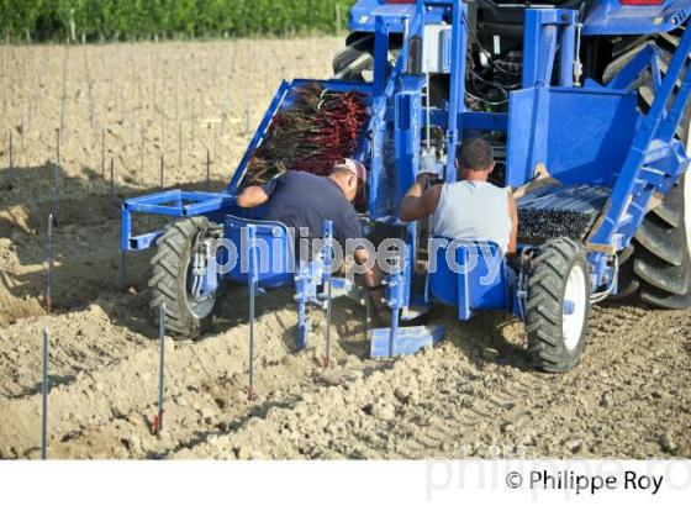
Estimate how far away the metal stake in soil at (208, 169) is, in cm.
1187.9
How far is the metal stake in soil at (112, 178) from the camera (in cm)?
1136.7
